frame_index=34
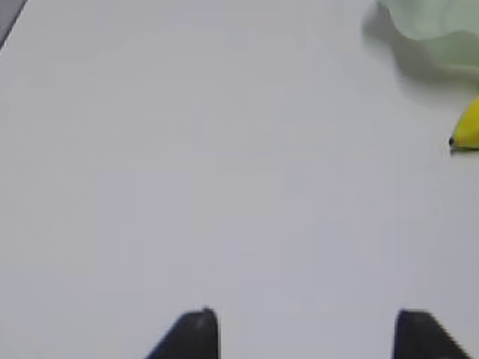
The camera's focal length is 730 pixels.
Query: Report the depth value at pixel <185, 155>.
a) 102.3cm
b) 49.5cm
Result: b
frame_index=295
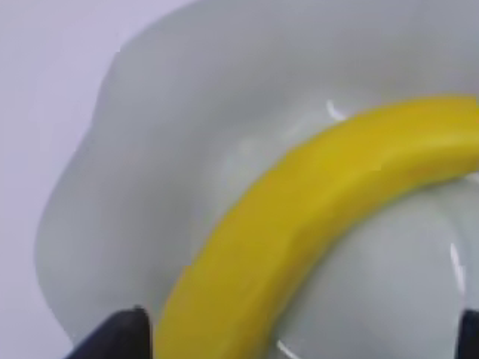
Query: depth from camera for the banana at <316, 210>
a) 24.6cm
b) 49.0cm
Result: a
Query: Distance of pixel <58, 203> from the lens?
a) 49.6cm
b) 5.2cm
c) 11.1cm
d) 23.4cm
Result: d
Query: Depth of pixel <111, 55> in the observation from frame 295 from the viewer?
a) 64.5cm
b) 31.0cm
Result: b
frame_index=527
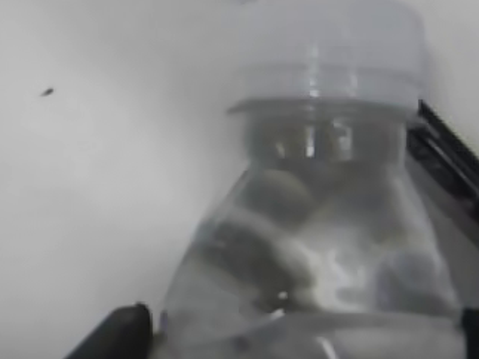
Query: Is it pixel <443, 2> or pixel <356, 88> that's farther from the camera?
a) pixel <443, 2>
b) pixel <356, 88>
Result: a
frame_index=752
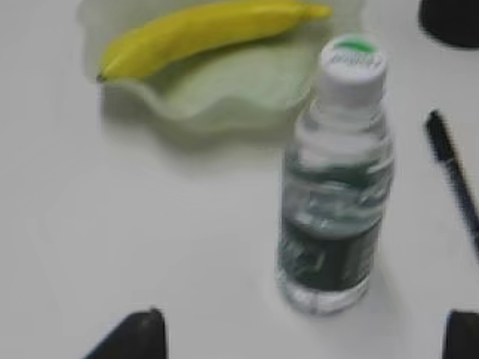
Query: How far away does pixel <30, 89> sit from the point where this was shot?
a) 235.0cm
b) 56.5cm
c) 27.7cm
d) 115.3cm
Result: b
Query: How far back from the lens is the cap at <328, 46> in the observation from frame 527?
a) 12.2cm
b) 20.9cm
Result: a
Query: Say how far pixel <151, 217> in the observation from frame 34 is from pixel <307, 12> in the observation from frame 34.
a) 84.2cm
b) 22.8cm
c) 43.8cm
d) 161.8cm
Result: b
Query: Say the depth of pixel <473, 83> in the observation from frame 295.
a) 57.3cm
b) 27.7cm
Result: b
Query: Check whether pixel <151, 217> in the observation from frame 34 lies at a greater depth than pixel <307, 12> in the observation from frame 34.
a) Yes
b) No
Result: b
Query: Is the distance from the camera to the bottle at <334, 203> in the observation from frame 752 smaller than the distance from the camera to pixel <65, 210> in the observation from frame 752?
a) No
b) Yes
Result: b
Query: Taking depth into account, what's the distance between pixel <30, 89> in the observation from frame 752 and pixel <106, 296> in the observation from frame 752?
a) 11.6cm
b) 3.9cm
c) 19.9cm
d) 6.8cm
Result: c
